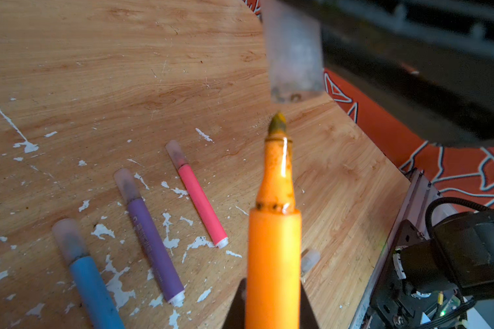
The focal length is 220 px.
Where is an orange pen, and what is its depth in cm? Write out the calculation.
Location: (273, 247)
Edges: (248, 240), (301, 241)
Size in the image = sqrt((301 - 248)^2 + (241 - 240)^2) = 53 px
Real size: about 1.5 cm
Distance = focal length * real size / size in the image = 220 * 1.5 / 53 = 6.2 cm
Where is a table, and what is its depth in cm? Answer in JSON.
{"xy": [81, 60], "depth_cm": 28.6}
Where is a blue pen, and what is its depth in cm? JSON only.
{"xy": [91, 292], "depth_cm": 17.0}
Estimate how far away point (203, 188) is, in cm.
27.0
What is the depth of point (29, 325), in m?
0.156
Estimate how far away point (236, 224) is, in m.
0.265
